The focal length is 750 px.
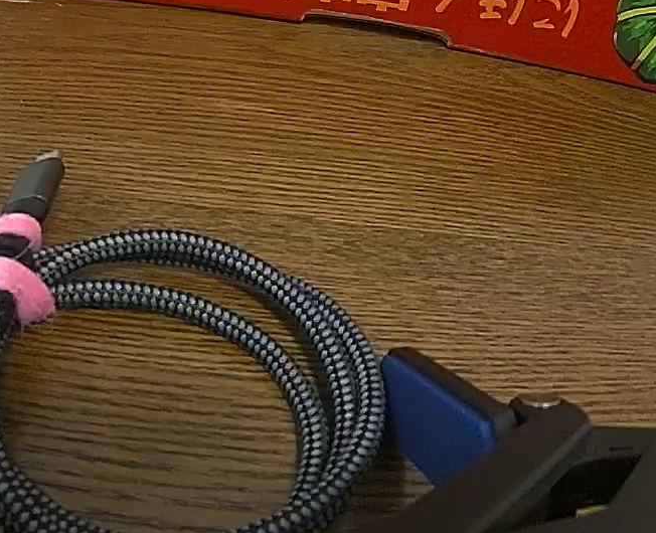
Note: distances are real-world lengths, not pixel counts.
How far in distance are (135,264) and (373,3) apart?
0.156 meters

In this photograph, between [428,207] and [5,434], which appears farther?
[428,207]

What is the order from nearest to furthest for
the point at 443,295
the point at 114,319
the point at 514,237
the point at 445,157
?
the point at 114,319
the point at 443,295
the point at 514,237
the point at 445,157

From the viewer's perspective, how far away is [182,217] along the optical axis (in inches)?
7.71

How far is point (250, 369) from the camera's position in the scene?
0.164 m

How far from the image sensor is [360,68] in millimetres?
268

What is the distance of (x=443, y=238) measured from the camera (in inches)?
8.16

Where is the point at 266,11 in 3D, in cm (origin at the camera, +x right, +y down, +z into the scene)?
(-2.2, -9.9, 28.0)

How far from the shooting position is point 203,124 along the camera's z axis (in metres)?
0.227

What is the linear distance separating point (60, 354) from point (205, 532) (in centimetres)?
5.3

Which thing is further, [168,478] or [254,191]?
[254,191]

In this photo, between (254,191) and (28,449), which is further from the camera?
(254,191)

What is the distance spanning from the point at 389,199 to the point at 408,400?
8.8 cm

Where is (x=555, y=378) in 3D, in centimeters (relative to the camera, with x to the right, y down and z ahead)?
(5.7, 2.8, 17.8)

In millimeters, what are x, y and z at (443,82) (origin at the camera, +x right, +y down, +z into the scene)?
(44, -66, 270)

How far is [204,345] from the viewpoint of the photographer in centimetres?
16.7

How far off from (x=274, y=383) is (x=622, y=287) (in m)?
0.108

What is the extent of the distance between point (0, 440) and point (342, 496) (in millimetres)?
61

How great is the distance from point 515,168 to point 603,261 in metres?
0.045

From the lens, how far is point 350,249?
19.8 cm

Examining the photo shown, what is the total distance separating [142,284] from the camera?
0.167 m

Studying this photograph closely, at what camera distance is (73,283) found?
0.166 m

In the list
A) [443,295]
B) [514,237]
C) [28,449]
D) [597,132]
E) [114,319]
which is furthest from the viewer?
[597,132]
